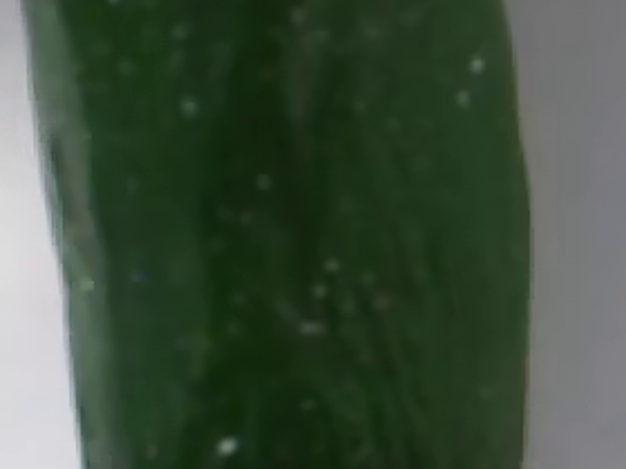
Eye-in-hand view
I'd like the distance from the camera to the surface at 327,18. [inches] The depth of the surface at 327,18 is 3.0 inches.
Is the camera more than 6.6 inches away from the surface at 148,316? Nope.
How far away does the surface at 278,206 sit from the point where this was shot in inches? The surface at 278,206 sits 3.0 inches from the camera.
Which is more close to camera, the surface at 577,465 or the surface at 224,398? Comparing the surface at 577,465 with the surface at 224,398, the nearer to the camera is the surface at 224,398.
How far from the surface at 148,316 is the surface at 224,398 in inches? Between the surface at 224,398 and the surface at 148,316, the distance is 0.3 inches.
In this picture, how far from the camera is the surface at 173,16 in inches? The depth of the surface at 173,16 is 3.0 inches.
Quick check: how far is the surface at 260,398 from the surface at 577,465 in inches? As the crow flies, the surface at 260,398 to the surface at 577,465 is 3.0 inches.
